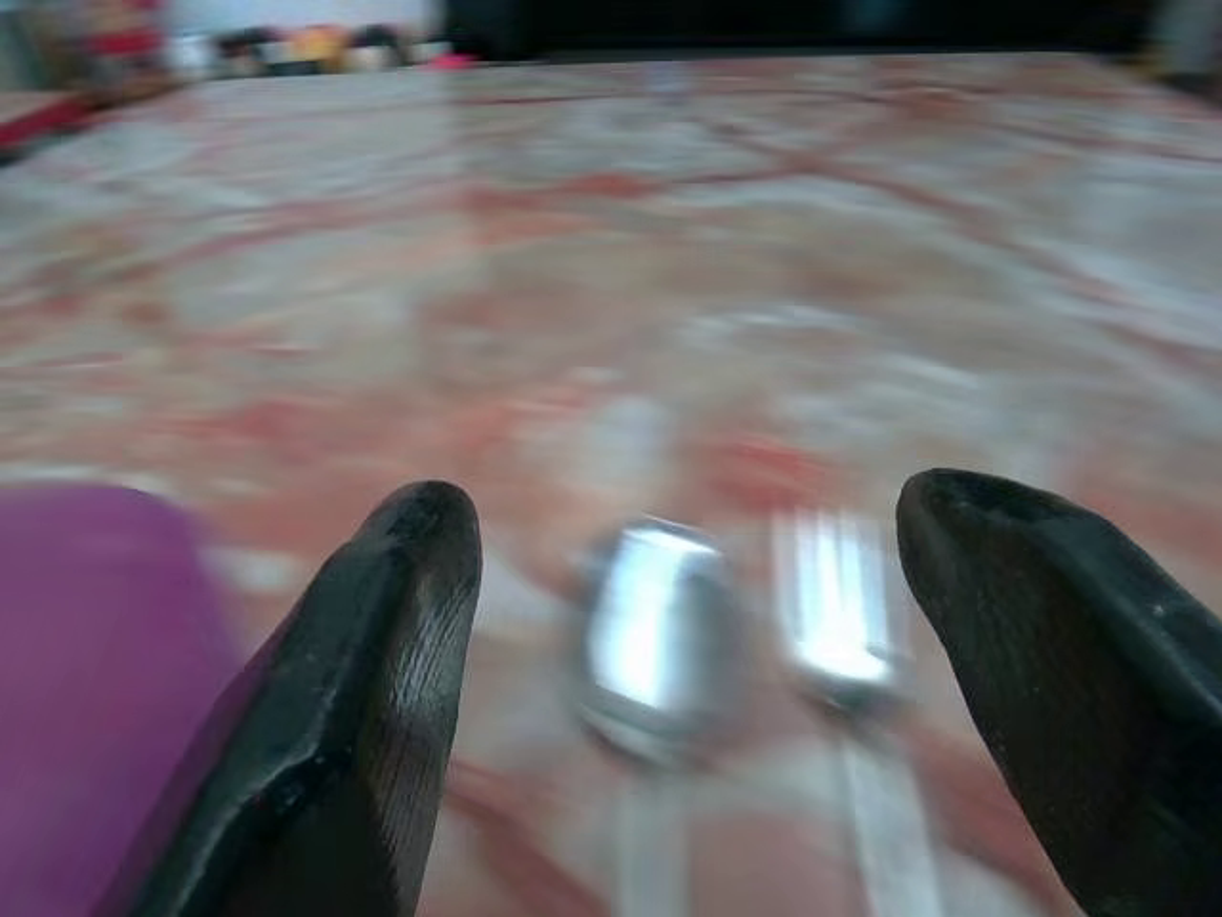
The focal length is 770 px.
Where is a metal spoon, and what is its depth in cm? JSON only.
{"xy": [659, 621], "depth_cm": 16.3}
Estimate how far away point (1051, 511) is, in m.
0.078
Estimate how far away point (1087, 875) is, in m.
0.068
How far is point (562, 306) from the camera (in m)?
0.324
